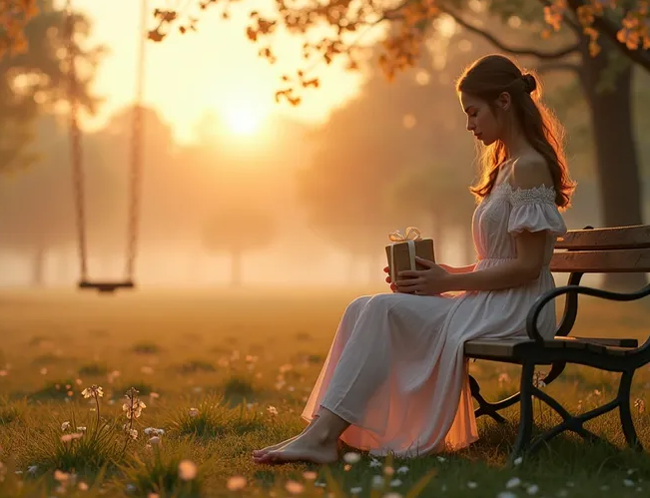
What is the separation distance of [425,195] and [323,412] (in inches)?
1415

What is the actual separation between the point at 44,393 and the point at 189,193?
60.6 meters

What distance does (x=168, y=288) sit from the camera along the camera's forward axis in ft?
181

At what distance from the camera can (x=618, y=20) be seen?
13454mm

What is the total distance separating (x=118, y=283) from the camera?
11.1 metres

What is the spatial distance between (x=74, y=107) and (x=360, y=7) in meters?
4.23

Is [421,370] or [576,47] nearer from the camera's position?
[421,370]

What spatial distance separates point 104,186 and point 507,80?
4953 centimetres

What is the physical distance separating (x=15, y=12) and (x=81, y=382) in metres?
3.54

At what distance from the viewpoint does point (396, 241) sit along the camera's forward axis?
5.22 metres

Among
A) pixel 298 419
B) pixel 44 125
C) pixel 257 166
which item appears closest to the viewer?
pixel 298 419

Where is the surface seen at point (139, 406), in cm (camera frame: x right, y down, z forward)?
(-111, 94, 534)

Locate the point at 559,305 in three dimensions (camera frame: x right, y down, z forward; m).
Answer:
(4.23, 1.03, 16.12)

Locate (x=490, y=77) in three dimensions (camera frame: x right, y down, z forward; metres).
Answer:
(0.91, -0.95, 4.94)

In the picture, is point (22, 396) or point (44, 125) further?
point (44, 125)

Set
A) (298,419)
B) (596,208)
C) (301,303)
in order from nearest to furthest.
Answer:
(298,419), (301,303), (596,208)

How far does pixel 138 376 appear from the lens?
9.53 m

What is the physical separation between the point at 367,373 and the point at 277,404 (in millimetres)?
2653

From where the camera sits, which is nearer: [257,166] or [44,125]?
[44,125]

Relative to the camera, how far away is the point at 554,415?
614 centimetres

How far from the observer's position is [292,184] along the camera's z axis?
70585mm

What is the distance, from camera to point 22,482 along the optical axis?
369cm

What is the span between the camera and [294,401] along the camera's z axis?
24.8 ft
